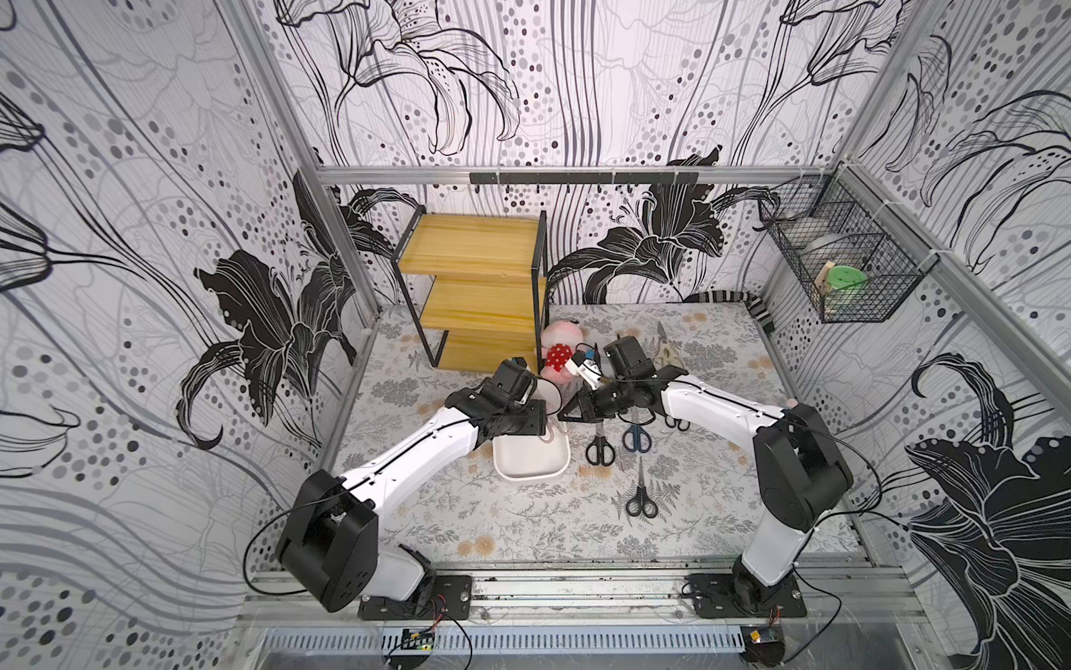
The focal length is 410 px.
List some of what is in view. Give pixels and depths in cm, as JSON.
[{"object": "medium black handled scissors", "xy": [641, 503], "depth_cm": 85.8}, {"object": "green lid in basket", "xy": [840, 276], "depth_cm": 81.2}, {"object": "small circuit board", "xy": [419, 641], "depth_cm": 73.9}, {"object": "aluminium base rail", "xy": [549, 593], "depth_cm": 76.7}, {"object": "black yellow connector box", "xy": [764, 646], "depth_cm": 72.5}, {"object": "white vented cable duct", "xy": [647, 639], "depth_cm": 71.0}]
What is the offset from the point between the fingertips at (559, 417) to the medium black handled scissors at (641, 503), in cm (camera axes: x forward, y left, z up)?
0.6, -17.2, -18.2
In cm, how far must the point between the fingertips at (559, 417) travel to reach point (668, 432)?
29.2
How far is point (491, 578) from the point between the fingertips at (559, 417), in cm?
33.3
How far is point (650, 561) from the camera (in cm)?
81.6
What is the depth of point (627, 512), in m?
0.850
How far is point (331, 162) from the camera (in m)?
0.924
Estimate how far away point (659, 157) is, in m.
0.931
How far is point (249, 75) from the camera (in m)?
0.752
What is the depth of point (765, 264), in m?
1.172
